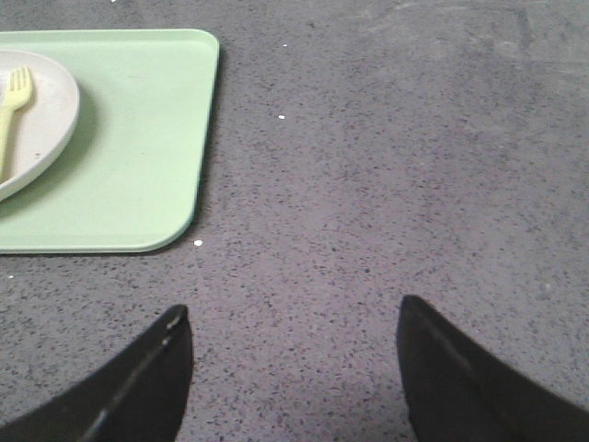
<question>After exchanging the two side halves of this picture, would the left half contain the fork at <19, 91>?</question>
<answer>no</answer>
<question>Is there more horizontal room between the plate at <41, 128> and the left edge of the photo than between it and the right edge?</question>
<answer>no</answer>
